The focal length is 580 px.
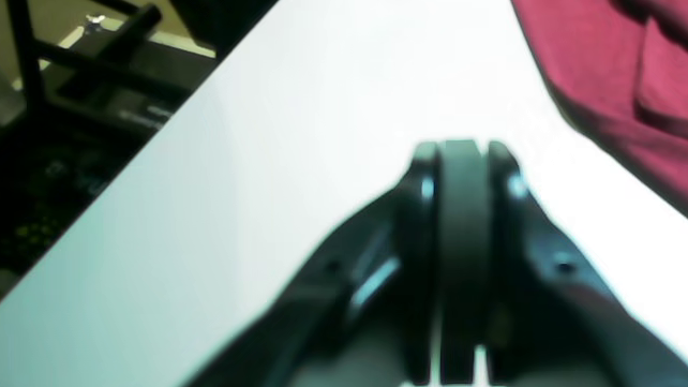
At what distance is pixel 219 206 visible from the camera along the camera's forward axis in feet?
1.086

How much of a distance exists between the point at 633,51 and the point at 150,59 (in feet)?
3.414

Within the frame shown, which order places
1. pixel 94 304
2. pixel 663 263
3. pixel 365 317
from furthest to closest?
pixel 94 304 → pixel 663 263 → pixel 365 317

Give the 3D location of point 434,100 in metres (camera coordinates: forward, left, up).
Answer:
(0.329, -0.052, 0.053)

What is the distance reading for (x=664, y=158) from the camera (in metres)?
0.258

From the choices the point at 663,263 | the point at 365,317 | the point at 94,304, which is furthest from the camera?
the point at 94,304

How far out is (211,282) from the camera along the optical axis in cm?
30.1

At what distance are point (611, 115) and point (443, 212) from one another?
8.73 inches

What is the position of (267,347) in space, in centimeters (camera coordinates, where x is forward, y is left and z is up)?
(7.1, 0.9, -1.8)

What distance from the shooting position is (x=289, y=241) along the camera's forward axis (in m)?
0.301

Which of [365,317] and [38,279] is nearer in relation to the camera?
[365,317]

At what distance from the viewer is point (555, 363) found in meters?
0.074

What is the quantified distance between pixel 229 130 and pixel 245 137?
14 mm

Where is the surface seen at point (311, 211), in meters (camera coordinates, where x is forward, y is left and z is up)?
(0.308, 0.015, -0.010)

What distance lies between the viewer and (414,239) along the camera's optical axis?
9.3cm

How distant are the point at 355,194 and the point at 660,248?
0.495 ft

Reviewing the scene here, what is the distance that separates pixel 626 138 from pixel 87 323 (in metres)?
0.280

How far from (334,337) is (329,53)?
327 millimetres

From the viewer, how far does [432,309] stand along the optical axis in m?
0.097

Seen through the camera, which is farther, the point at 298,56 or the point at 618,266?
the point at 298,56

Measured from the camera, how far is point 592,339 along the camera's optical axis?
64 mm

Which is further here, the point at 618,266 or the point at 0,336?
the point at 0,336

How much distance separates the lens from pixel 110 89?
1109mm
